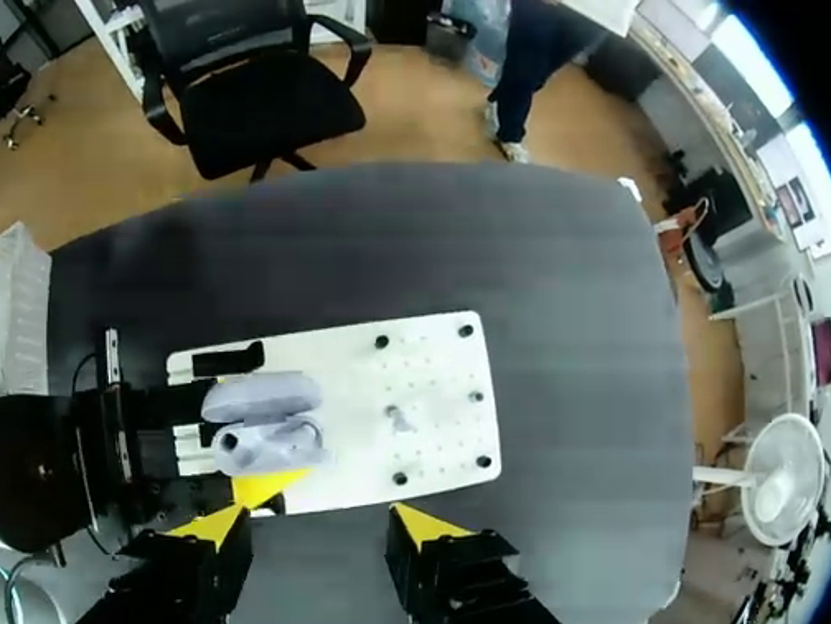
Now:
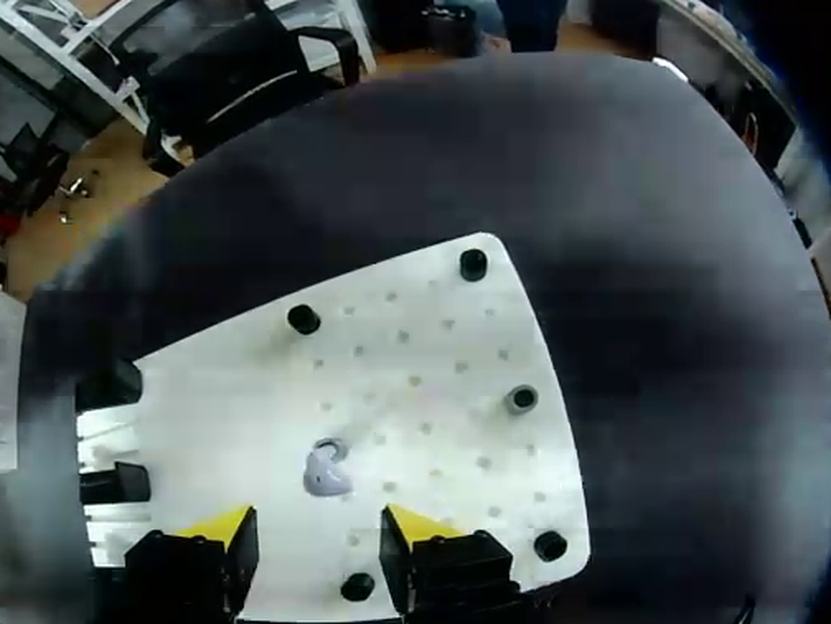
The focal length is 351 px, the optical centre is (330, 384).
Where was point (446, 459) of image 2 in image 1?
[442, 419]
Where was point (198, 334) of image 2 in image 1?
[304, 333]
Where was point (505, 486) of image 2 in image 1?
[466, 433]
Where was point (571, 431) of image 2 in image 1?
[496, 413]
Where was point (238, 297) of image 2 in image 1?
[330, 314]
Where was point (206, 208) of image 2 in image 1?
[295, 234]
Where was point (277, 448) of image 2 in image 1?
[360, 407]
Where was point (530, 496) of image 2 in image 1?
[476, 438]
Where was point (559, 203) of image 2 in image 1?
[512, 298]
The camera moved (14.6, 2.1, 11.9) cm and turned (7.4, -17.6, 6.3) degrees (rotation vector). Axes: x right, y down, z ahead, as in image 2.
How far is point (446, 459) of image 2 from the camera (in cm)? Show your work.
In image 1: (442, 419)
Lens distortion: small
With the camera's turn undone = (442, 419) rotated by (-7.4, 17.6, -6.3) degrees = (590, 454)
Shift in x = 590 - 446 = 144 px
Pixels from centre = 590 - 330 = 260 px
Depth = (focal length * move right - pixels from centre * move ahead) / shift = (351 * 14.6 - 260 * 11.9) / 144 = (5124.6 - 3094) / 144 = 2030.6 / 144 = 14.1 cm
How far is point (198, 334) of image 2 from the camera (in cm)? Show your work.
In image 1: (304, 333)
Lens distortion: small
With the camera's turn undone = (304, 333) rotated by (-7.4, 17.6, -6.3) degrees = (410, 375)
Shift in x = 410 - 198 = 212 px
Pixels from centre = 410 - 330 = 80 px
Depth = (focal length * move right - pixels from centre * move ahead) / shift = (351 * 14.6 - 80 * 11.9) / 212 = (5124.6 - 952) / 212 = 4172.6 / 212 = 19.7 cm
